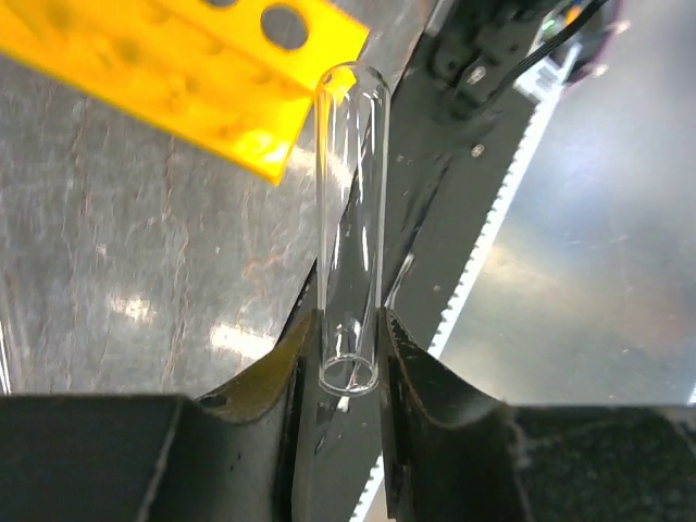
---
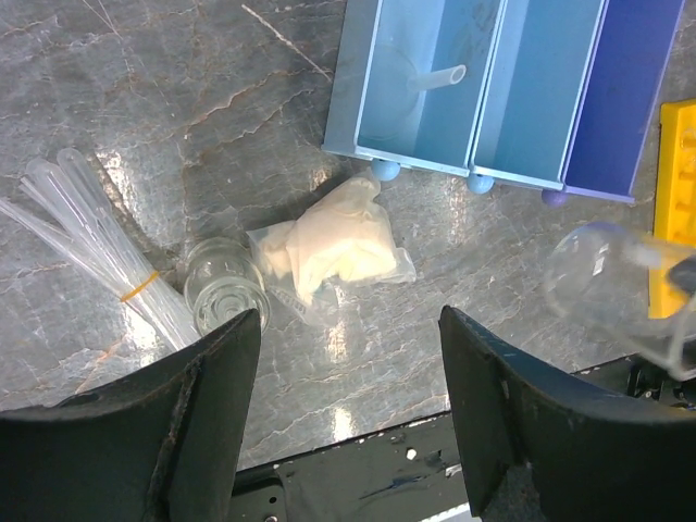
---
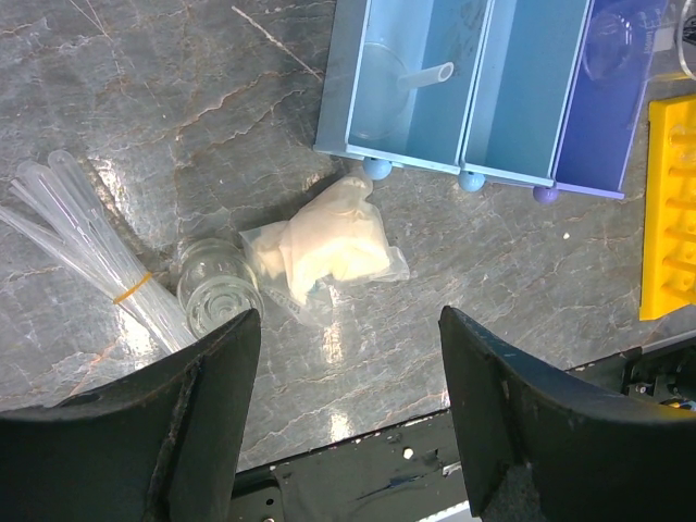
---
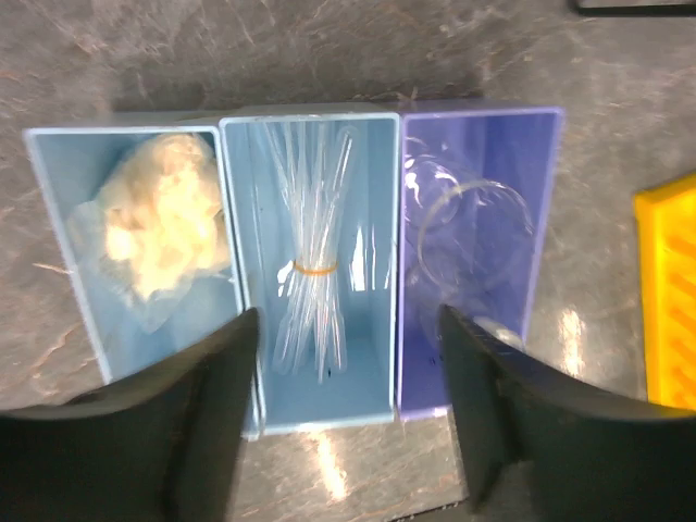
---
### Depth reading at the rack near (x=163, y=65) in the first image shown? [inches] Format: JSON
{"result_in": 9.4}

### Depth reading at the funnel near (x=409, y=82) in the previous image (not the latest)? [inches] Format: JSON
{"result_in": 9.6}

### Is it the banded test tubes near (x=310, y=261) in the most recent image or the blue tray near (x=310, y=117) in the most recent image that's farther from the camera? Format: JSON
{"result": "banded test tubes"}

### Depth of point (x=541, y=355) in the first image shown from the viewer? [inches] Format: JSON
{"result_in": 15.3}

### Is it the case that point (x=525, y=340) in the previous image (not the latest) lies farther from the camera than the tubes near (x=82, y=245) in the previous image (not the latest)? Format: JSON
{"result": true}

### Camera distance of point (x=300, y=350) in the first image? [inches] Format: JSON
{"result_in": 4.0}

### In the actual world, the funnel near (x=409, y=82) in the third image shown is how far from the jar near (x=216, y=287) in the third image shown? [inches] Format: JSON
{"result_in": 6.2}

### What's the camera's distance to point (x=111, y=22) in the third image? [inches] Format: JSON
{"result_in": 9.4}

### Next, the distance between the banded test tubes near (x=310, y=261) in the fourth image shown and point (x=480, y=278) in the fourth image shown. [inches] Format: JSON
{"result_in": 4.6}

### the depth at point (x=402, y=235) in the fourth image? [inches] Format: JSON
{"result_in": 7.9}

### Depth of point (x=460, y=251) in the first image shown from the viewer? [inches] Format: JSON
{"result_in": 13.3}

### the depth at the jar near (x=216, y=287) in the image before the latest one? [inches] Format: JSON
{"result_in": 8.3}

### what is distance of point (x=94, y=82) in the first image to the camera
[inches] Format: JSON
{"result_in": 9.0}

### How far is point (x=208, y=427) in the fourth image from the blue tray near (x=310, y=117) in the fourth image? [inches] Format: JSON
{"result_in": 4.9}

